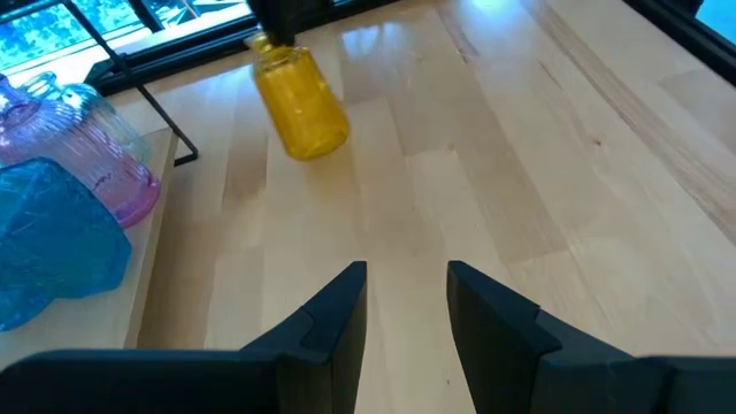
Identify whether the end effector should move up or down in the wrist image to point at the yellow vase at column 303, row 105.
up
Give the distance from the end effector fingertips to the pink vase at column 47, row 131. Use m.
0.290
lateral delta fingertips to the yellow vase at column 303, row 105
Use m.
left 0.067
